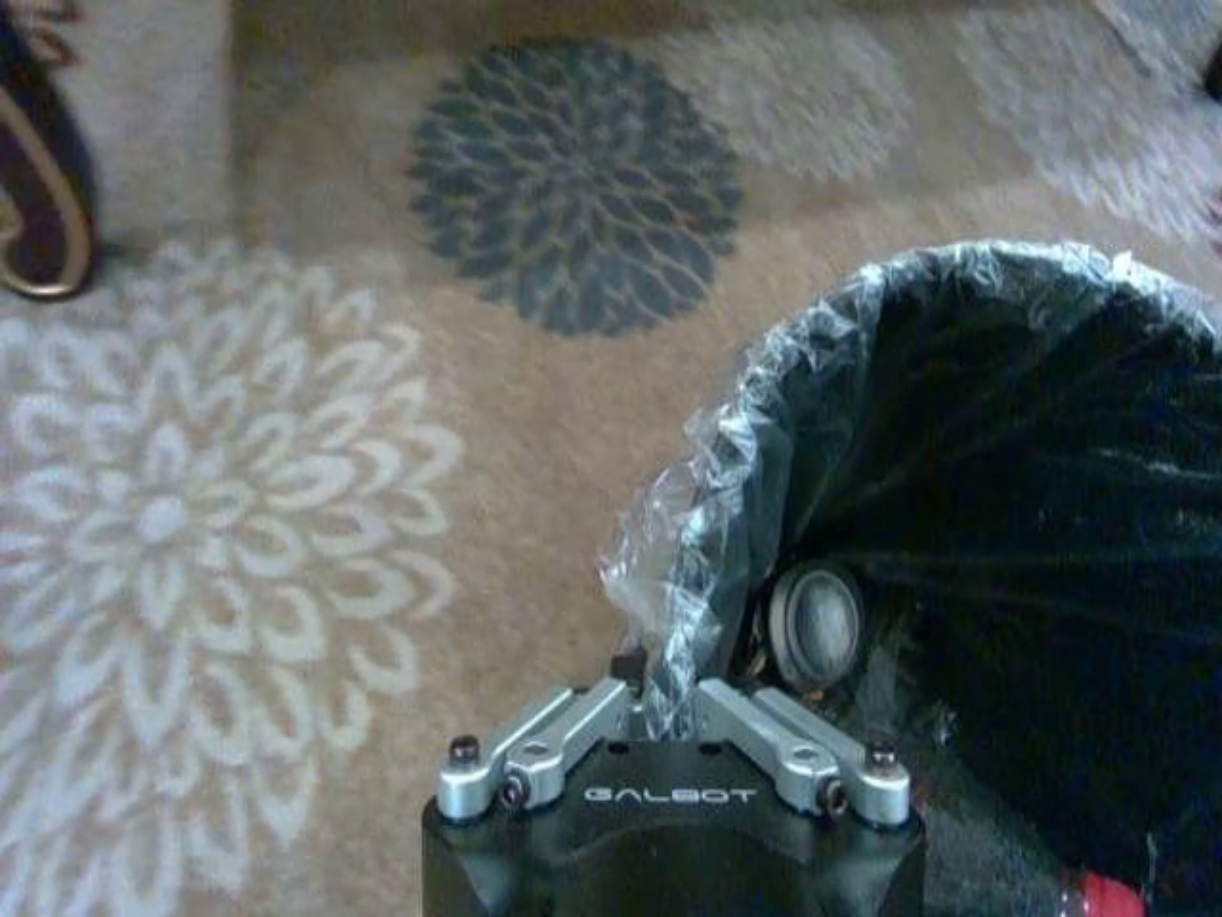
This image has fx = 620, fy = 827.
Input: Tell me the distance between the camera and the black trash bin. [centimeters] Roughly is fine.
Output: 25 cm.
